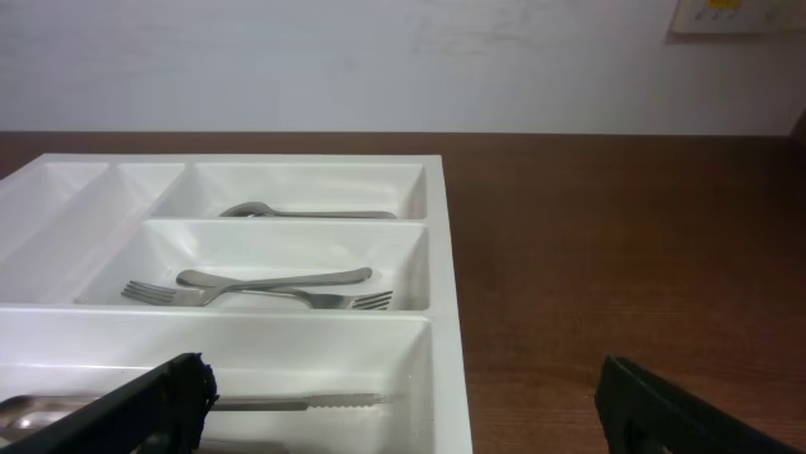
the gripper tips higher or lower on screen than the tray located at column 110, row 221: lower
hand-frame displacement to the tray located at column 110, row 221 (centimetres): left by 28.6; down by 9.0; forward by 29.0
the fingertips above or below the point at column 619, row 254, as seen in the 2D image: below
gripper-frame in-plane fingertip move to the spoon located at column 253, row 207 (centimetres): left by 15.4; down by 8.8
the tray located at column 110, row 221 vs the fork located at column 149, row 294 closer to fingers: fork
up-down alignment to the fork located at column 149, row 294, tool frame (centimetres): down by 11.6
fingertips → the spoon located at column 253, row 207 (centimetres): 36.7
